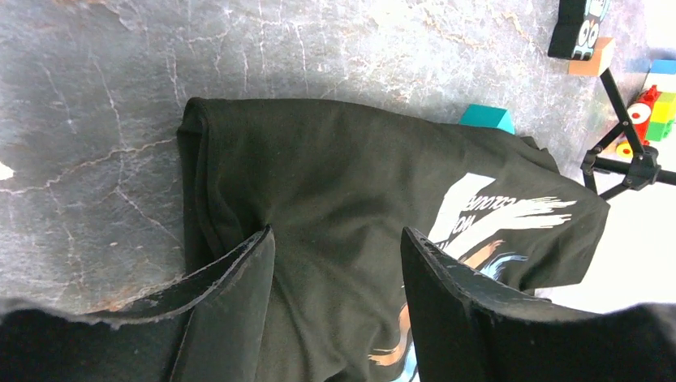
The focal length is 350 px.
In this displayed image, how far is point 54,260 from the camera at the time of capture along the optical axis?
0.341 feet

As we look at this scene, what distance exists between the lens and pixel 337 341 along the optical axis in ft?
0.635

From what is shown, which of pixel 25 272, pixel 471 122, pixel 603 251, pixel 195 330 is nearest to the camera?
pixel 195 330

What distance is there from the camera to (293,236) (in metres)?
0.155

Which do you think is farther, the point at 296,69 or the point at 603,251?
the point at 603,251

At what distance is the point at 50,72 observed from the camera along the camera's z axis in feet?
0.298

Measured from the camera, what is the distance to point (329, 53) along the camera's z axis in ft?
0.473

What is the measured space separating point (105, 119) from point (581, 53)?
32.6 cm

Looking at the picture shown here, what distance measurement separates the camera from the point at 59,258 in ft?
0.343

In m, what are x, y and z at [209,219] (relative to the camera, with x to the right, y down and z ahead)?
(-0.046, 0.010, 0.127)

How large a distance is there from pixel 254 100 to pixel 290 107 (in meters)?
0.014

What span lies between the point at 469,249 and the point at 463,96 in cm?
12.3

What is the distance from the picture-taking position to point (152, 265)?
124 millimetres

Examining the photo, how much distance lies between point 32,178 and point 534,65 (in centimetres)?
30.6

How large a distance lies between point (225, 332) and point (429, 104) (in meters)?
0.161

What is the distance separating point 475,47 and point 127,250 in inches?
8.17

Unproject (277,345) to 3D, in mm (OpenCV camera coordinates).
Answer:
(-29, 74, 168)

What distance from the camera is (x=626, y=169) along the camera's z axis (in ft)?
1.258

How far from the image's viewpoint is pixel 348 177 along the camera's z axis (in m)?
0.159

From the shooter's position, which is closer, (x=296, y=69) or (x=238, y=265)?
(x=238, y=265)

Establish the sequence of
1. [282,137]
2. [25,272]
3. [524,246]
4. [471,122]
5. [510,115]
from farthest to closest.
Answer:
[524,246] → [510,115] → [471,122] → [282,137] → [25,272]

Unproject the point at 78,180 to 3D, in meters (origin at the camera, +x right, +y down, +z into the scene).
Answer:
(-0.075, -0.003, 0.102)

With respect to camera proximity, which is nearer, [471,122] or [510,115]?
[471,122]
